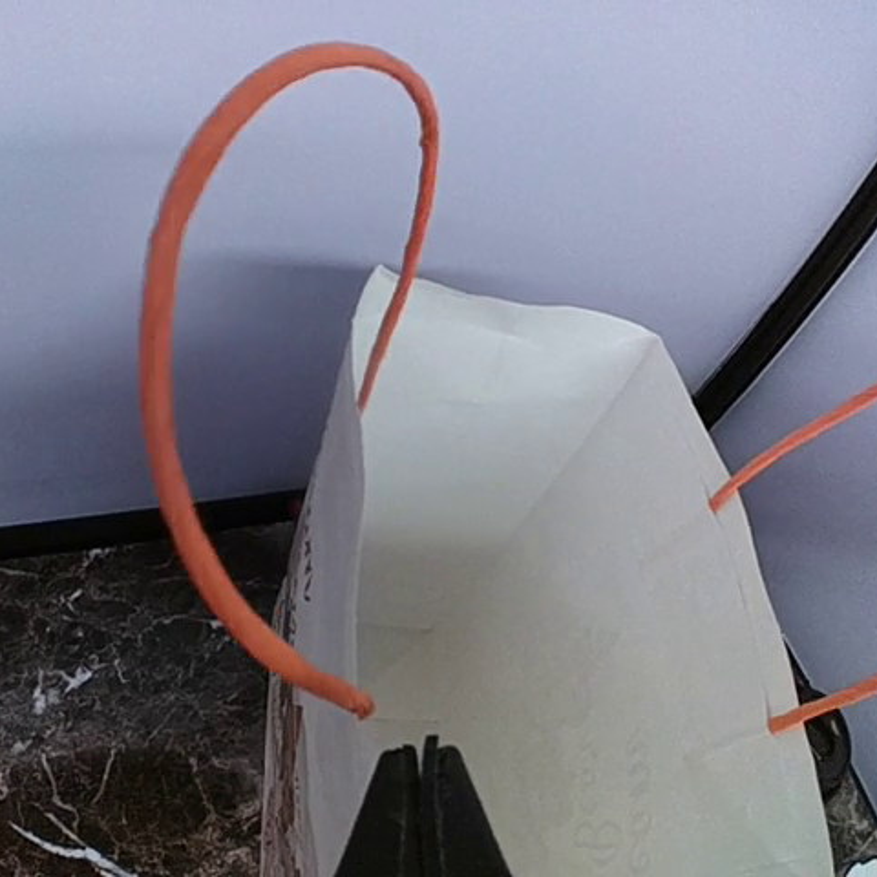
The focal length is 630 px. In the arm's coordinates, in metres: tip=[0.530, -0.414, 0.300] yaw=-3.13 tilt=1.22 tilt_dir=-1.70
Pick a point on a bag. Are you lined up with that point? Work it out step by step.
Bag: pixel (525, 576)
Spot straight below the gripper: (243, 873)
Error right in the image ≈ 0.108 m
Error up in the image ≈ 0.139 m
Image right, in the arm's axes = (cos(yaw), sin(yaw)) = (cos(-3.13), sin(-3.13)) = (-1.000, -0.012)
Image up, in the arm's axes = (-sin(yaw), cos(yaw)) = (0.012, -1.000)
Move = error right * image right + error up * image up = 0.108 * (-1.000, -0.012) + 0.139 * (0.012, -1.000) = (-0.106, -0.140) m
New position = tip + move = (0.530, -0.414) + (-0.106, -0.140) = (0.424, -0.554) m
Length of the move = sqrt((-0.106)^2 + (-0.140)^2) = 0.176 m
Lined up (within 0.02 m)? 0.176 >= 0.02, so no
